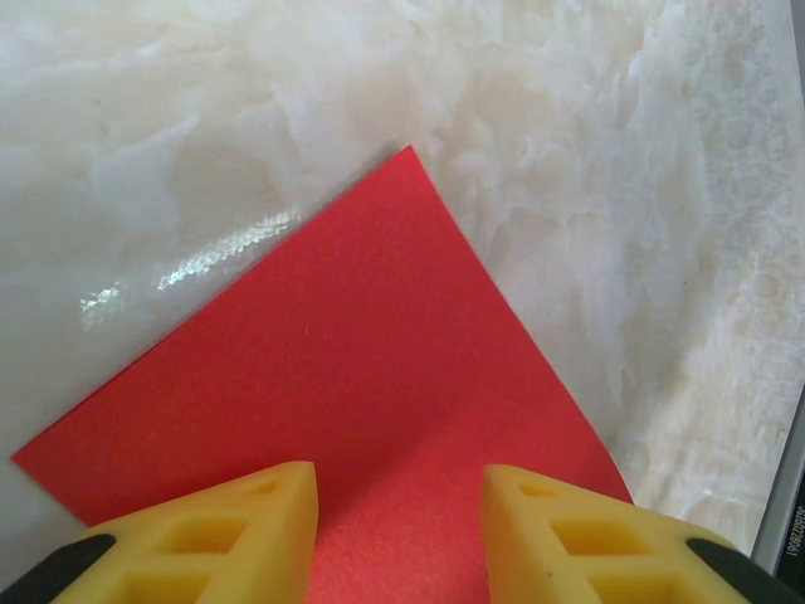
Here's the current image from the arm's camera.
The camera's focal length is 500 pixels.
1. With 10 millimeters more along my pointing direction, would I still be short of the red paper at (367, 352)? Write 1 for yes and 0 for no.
1
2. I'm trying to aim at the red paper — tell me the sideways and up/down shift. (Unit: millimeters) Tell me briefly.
I'd say 7 millimeters to the left and 15 millimeters up.
